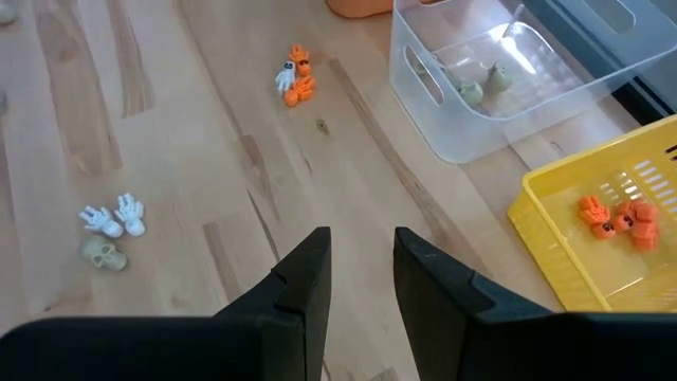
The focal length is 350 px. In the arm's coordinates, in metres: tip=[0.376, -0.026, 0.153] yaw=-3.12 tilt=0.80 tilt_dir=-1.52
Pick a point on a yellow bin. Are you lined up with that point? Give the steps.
Yellow bin: pixel (607, 276)
Spot straight below the gripper: (354, 306)
Offset right in the image ≈ 0.195 m
Offset up in the image ≈ 0.022 m
Image right, in the arm's axes = (cos(yaw), sin(yaw)) = (cos(-3.12), sin(-3.12)) = (-1.000, -0.022)
Image up, in the arm's axes = (-sin(yaw), cos(yaw)) = (0.022, -1.000)
Move = offset right * image right + offset up * image up = 0.195 * (-1.000, -0.022) + 0.022 * (0.022, -1.000) = (-0.195, -0.026) m
Goal = tip + move = (0.376, -0.026) + (-0.195, -0.026) = (0.181, -0.052) m
Length of the move = sqrt((-0.195)^2 + (-0.026)^2) = 0.197 m
Lined up (within 0.02 m)? 0.197 >= 0.02, so no
